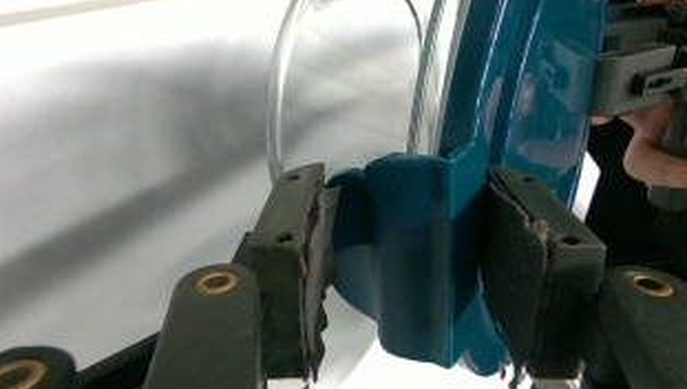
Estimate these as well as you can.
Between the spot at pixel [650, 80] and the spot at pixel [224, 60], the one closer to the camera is the spot at pixel [650, 80].
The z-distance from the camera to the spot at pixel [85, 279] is 16 cm.
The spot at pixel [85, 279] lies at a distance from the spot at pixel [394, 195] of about 11 cm.
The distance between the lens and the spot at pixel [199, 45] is 23 cm.
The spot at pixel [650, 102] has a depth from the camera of 19 cm.
